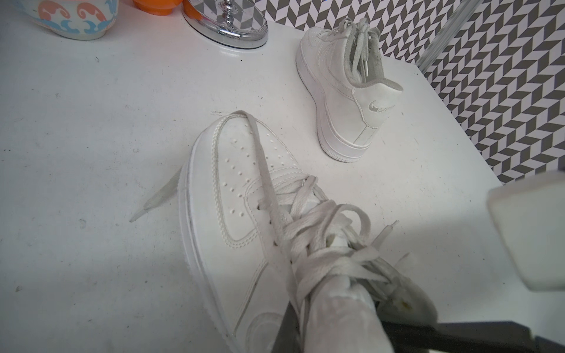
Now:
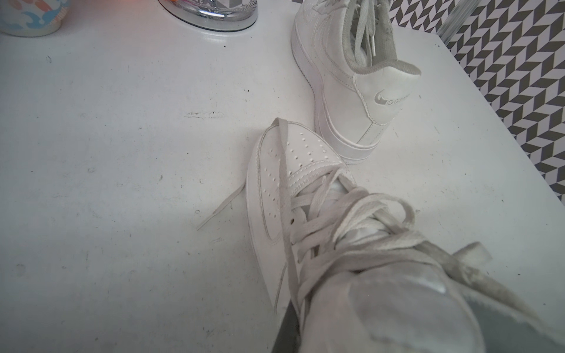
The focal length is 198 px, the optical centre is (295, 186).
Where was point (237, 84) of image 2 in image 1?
[252, 91]
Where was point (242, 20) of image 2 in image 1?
[255, 41]
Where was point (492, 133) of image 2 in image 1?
[461, 147]
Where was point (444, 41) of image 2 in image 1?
[421, 70]
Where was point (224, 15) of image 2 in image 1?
[240, 35]
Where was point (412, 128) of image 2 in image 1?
[395, 138]
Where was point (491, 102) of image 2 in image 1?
[461, 123]
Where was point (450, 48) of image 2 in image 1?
[426, 76]
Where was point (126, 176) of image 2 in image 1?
[164, 157]
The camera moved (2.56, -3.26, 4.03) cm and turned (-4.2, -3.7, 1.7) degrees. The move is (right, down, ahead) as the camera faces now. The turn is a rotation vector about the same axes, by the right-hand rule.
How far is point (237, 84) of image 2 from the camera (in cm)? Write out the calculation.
Same point in image 1: (252, 91)
Lens distortion: small, but non-square pixels can throw off triangulation
Depth ≈ 26.8 cm
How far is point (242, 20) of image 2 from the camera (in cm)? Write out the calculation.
Same point in image 1: (255, 41)
Lens distortion: small, but non-square pixels can throw off triangulation
Depth ≈ 31.1 cm
